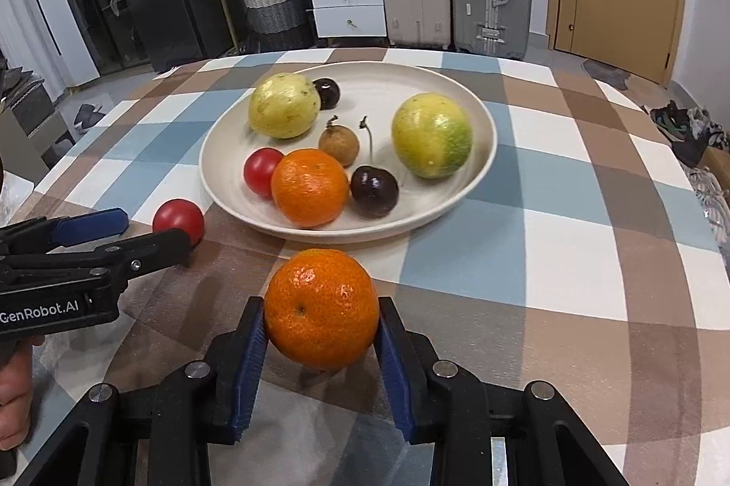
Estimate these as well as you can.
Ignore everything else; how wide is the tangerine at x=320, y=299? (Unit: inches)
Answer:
1.5 inches or so.
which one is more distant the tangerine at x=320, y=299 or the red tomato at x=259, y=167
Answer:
The red tomato.
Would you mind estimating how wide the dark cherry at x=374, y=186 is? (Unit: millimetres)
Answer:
25 millimetres
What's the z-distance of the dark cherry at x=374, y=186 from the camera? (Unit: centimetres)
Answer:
It's roughly 16.5 centimetres from the lens.
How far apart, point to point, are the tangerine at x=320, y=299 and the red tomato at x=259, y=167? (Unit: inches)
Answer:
That's roughly 4.3 inches.
